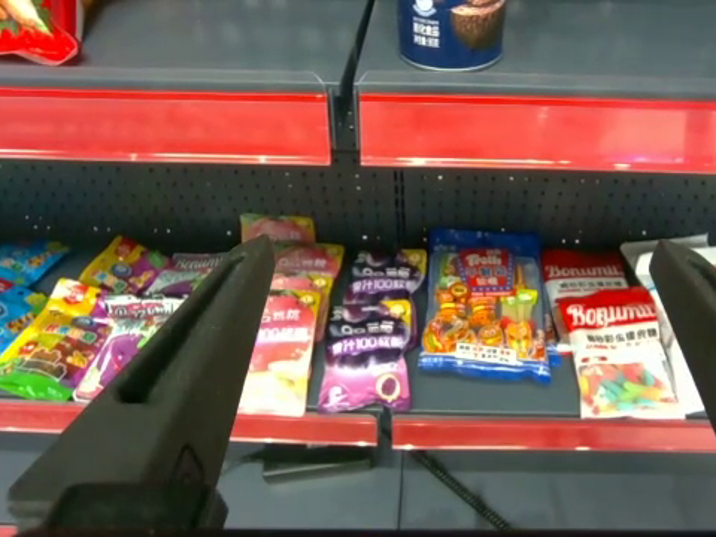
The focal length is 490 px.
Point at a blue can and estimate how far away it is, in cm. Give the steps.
Location: (451, 29)
Opposite edges: (400, 35), (501, 35)
Apparent size = 501 - 400 = 101 px
Real size ≈ 5.9 cm
Distance = focal length × real size / apparent size = 490 × 5.9 / 101 = 28.6 cm
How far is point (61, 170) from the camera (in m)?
0.690
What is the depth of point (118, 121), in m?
0.286
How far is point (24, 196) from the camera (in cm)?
71.6
